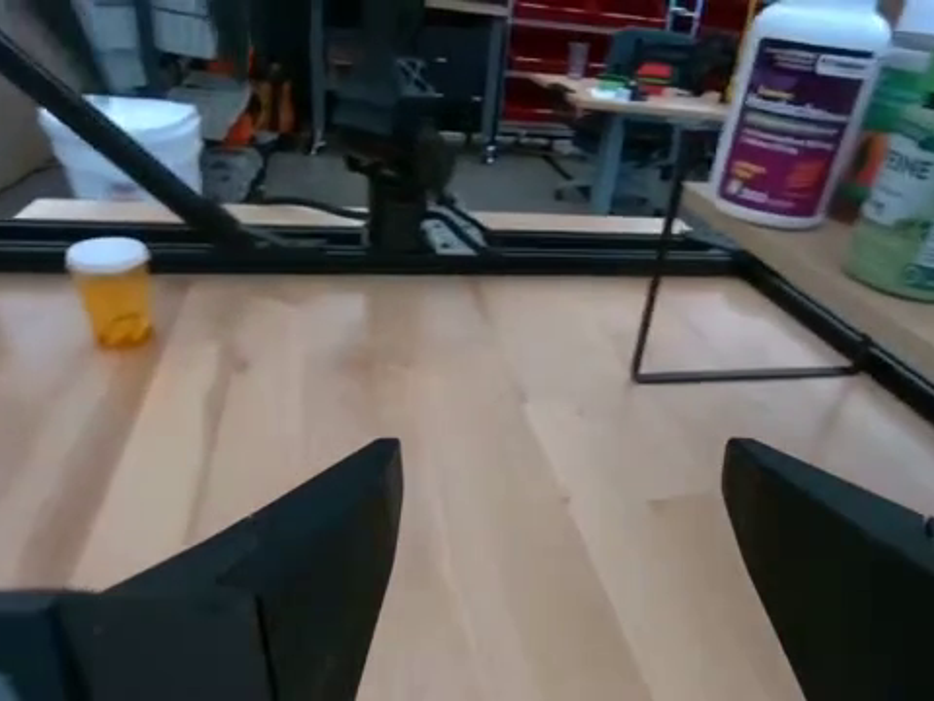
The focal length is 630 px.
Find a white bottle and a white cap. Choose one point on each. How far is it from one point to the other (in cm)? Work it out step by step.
White bottle: pixel (816, 39), depth ~ 28.4 cm
White cap: pixel (111, 254), depth ~ 40.3 cm
Offset across the image ~ 40.3 cm
Depth offset = 40.3 - 28.4 = 11.9 cm
Total distance = sqrt(offset across the image**2 + depth offset**2) = sqrt(40.3**2 + 11.9**2) = 42.0 cm
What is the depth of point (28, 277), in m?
0.50
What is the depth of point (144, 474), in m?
0.33
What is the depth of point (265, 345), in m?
0.45
